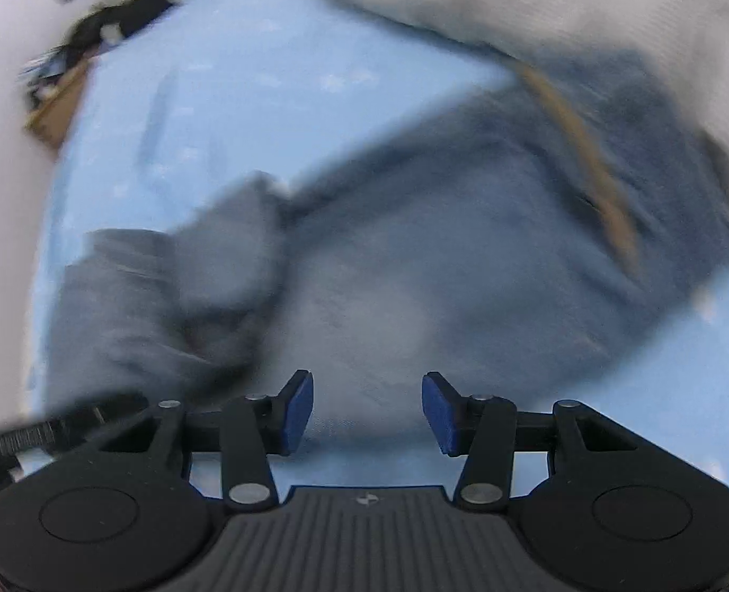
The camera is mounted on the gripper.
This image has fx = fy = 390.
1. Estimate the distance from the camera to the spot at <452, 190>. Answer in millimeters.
around 275 mm
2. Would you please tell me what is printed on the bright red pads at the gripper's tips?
The pads at the gripper's tips are actually blue rather than red, and I can't see any print on them.
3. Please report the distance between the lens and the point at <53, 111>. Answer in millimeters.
around 945 mm
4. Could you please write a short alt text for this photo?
A black gripper with blue fingertips is held over a blurry piece of clothing on a patterned surface.
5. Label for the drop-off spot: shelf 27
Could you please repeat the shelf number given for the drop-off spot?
The drop-off spot is shelf 27.
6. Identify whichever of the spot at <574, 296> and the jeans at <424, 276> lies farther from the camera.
the jeans at <424, 276>
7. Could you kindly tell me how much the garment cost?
I'm afraid the photo can't show what the garment cost.
